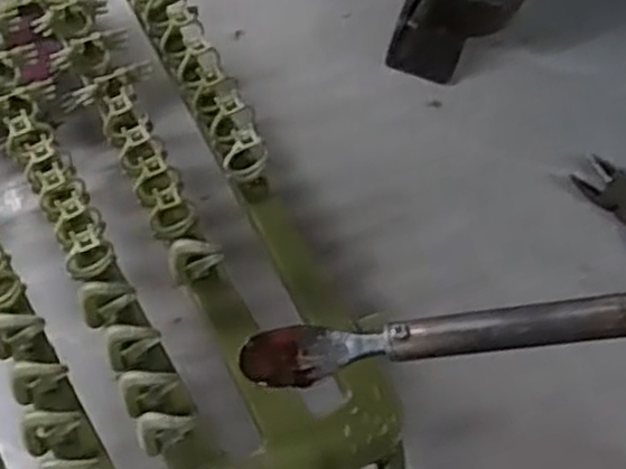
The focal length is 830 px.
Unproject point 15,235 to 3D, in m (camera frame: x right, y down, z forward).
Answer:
(-0.155, 0.001, 0.410)

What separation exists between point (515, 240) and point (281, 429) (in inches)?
7.05

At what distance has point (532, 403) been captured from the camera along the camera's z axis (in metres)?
0.425

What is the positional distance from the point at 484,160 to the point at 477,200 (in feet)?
0.095

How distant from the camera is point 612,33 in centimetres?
55.7

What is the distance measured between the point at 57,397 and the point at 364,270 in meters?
0.174

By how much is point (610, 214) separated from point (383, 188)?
4.66 inches

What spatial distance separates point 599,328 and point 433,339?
54 mm

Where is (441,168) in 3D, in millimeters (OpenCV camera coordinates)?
(68, -37, 480)

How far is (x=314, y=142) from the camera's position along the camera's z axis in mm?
478

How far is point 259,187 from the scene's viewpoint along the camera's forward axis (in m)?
0.391

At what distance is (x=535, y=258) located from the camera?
0.462m

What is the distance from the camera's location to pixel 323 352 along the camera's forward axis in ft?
1.073

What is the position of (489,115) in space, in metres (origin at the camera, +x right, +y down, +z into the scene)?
(0.098, -0.068, 0.503)

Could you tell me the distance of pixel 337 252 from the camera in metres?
0.439

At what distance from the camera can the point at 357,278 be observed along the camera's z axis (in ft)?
1.431

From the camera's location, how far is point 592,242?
1.545ft
